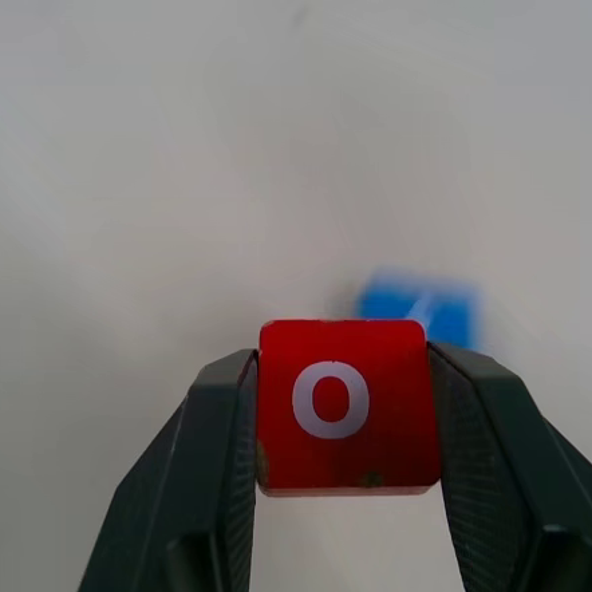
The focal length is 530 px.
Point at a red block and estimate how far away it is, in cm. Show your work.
Pixel: (344, 389)
Endpoints: (348, 320), (348, 492)
Apparent size = 492 - 320 = 172 px
Actual size ≈ 3.2 cm
Distance from the camera = focal length · actual size / apparent size = 530 · 3.2 / 172 = 9.9 cm
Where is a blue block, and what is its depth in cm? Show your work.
Pixel: (444, 304)
Endpoints: (362, 292), (477, 318)
Apparent size = √((477 - 362)² + (318 - 292)²) = 118 px
Actual size ≈ 3.5 cm
Distance from the camera = focal length · actual size / apparent size = 530 · 3.5 / 118 = 15.7 cm
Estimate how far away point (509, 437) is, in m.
0.065
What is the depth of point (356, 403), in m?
0.095
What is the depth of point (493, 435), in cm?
6.6
